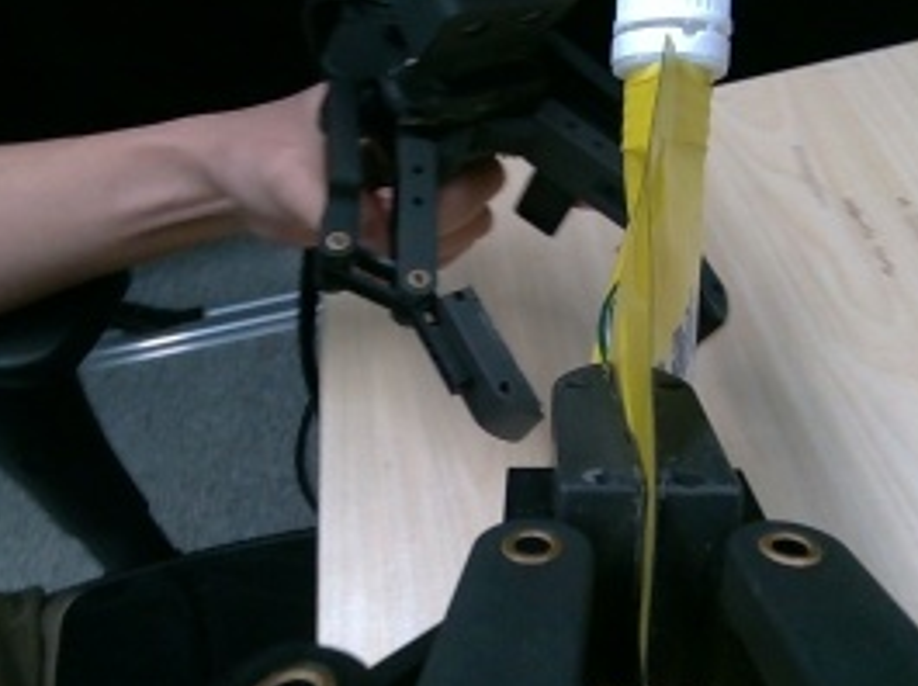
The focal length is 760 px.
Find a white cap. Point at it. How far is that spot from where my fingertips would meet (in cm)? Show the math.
Where the fingertips would meet: pixel (598, 411), depth ≈ 11.2 cm
White cap: pixel (673, 8), depth ≈ 10.5 cm
Ahead = object depth − fingertip depth = 10.5 − 11.2 = -0.7 cm
Right of the fingertips ≈ 1.0 cm
Down from the fingertips ≈ -5.7 cm
Straight-line distance = √(ahead² + right² + down²) = √((-0.7)² + 1.0² + (-5.7)²) = 5.8 cm
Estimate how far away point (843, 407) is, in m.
0.302
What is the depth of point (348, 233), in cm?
20.1
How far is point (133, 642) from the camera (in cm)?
37.7
